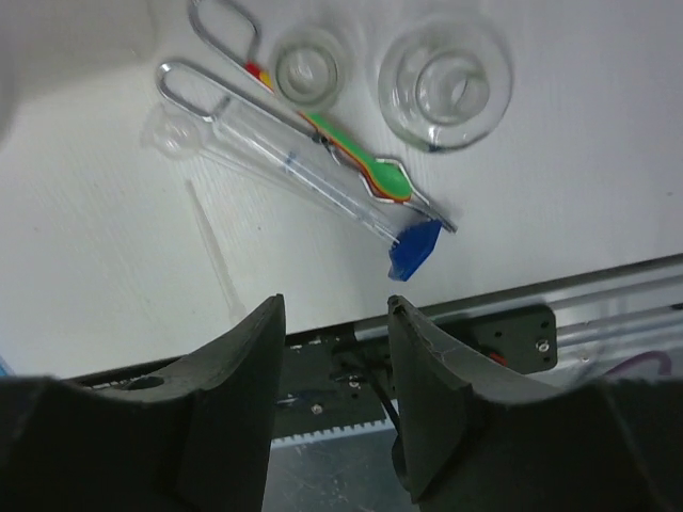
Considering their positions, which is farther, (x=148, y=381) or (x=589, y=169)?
(x=589, y=169)

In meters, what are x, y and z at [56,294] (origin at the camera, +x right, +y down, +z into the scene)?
(-0.252, 0.033, 0.363)

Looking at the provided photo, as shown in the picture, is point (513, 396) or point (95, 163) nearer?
point (513, 396)

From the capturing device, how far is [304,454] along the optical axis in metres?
0.450

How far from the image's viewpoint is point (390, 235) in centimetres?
33.1

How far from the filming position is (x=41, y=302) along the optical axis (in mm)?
367

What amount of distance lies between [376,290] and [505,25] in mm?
214

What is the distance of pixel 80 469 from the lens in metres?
0.038

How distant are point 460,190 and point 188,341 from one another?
0.902 feet

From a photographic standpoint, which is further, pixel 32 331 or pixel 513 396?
pixel 32 331

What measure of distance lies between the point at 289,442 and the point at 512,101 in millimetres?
382

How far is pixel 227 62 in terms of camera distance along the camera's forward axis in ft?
0.907

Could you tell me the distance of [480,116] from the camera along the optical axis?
0.290 m

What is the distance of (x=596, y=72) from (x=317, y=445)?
1.358 feet

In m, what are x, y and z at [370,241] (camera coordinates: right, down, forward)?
(0.024, -0.013, 0.336)

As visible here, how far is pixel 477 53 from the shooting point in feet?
0.892

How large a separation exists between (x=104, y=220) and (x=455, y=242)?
0.925ft

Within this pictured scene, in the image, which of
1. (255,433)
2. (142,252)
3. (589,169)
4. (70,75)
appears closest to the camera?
(255,433)

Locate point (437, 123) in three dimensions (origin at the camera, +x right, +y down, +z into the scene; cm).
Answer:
(6.4, -9.0, 27.9)

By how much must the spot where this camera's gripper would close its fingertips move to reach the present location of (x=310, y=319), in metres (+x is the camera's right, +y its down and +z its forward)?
(-0.026, 0.039, 0.223)

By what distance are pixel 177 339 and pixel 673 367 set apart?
0.469m

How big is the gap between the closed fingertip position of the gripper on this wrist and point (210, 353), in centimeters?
6.3

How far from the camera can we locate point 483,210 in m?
0.322

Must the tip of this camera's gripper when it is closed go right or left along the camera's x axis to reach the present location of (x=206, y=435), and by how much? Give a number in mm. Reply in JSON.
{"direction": "left", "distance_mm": 18}

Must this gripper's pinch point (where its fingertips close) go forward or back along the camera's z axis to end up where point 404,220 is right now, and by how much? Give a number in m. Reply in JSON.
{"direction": "forward", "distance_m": 0.175}

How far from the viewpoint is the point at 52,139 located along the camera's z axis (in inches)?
11.86

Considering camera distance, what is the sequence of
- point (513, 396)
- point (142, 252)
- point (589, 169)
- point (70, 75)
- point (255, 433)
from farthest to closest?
point (142, 252)
point (589, 169)
point (70, 75)
point (255, 433)
point (513, 396)
